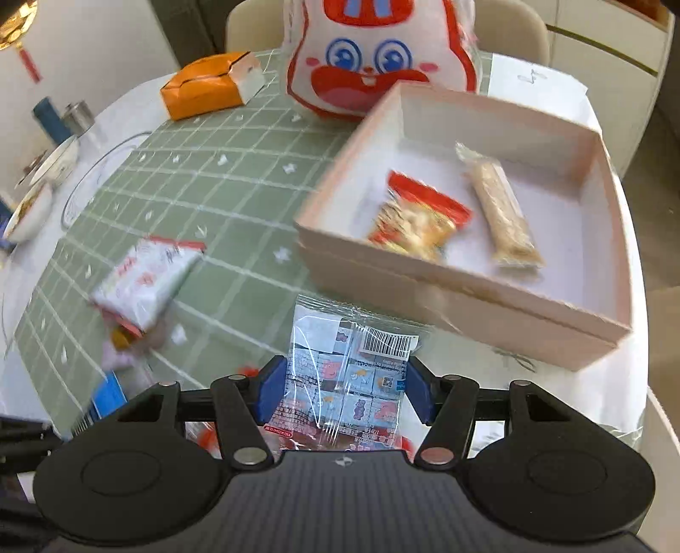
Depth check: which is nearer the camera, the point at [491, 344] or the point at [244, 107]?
the point at [491, 344]

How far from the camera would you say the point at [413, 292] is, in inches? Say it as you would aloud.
seven inches

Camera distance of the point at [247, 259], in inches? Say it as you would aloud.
ten inches

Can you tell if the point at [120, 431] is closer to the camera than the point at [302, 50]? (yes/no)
yes

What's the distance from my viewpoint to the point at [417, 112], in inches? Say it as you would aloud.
ten inches

